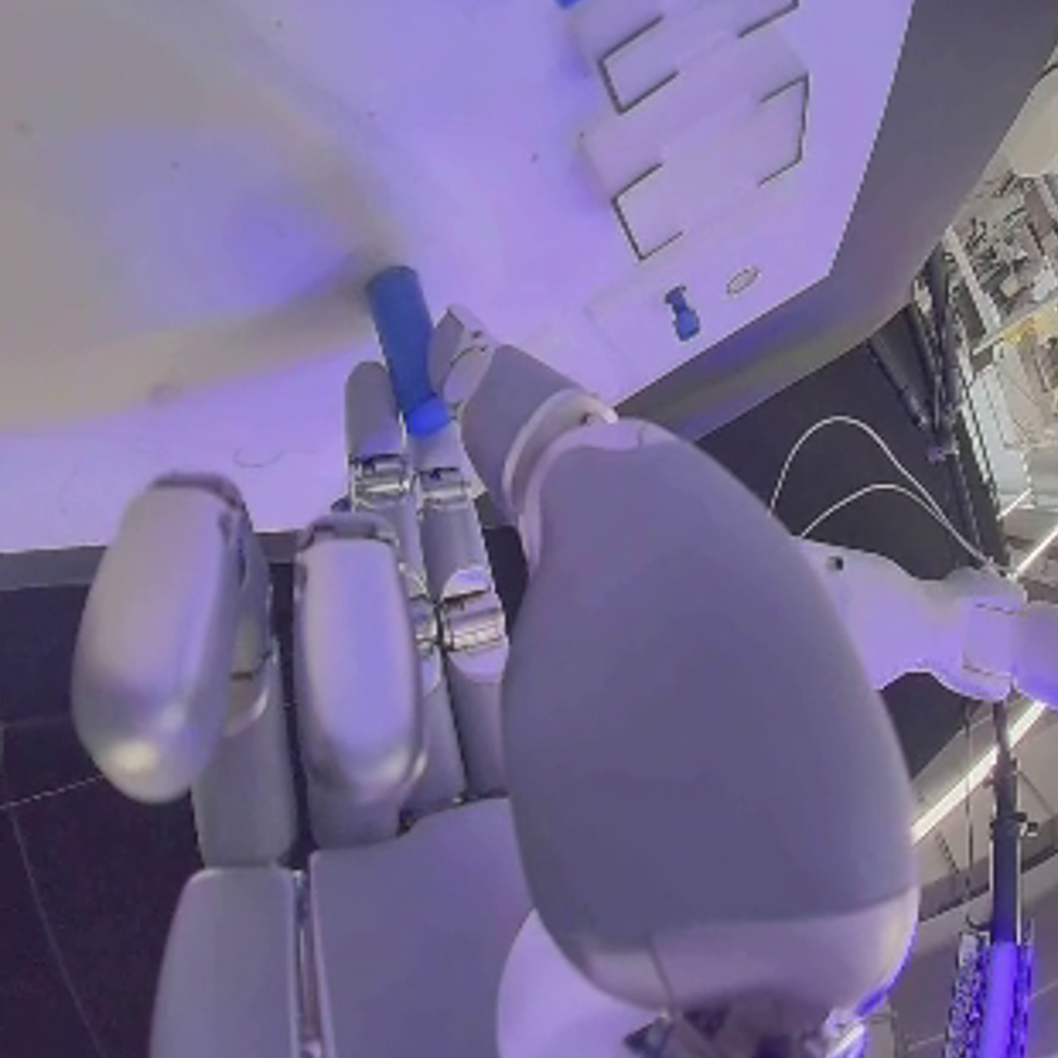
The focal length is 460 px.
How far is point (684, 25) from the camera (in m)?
0.084
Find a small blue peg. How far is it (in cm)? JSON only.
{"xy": [401, 349], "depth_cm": 12.6}
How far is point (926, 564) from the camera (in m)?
0.612
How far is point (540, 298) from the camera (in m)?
0.190
